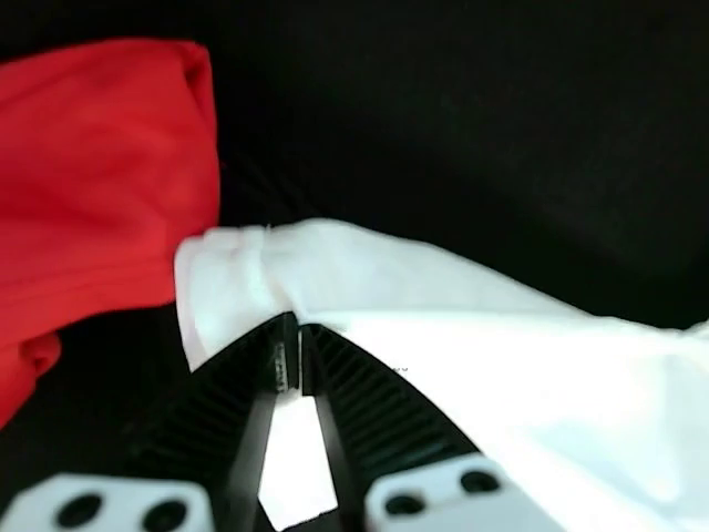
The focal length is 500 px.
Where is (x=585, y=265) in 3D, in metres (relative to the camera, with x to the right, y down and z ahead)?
(0.085, -0.001, 0.183)

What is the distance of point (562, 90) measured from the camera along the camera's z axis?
0.587ft

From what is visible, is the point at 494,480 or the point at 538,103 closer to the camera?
the point at 494,480

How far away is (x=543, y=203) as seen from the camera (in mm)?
184

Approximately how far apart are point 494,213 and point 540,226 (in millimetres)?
17

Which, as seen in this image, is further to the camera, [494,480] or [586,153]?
[586,153]

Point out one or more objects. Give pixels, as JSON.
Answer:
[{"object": "red shirt", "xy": [89, 188]}]

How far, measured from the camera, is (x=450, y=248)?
19.2 centimetres

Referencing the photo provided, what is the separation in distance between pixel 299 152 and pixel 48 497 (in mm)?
153

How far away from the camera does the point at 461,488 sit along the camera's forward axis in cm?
7.7

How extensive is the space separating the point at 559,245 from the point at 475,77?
6.9cm

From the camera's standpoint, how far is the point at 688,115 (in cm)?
17.2

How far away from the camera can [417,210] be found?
7.62 inches

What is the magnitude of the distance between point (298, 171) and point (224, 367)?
111mm

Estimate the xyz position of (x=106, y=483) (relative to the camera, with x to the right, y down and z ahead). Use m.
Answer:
(-0.036, 0.031, 0.072)

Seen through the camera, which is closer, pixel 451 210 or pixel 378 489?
pixel 378 489

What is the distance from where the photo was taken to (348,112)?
19.4cm

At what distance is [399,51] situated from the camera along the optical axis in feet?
0.62
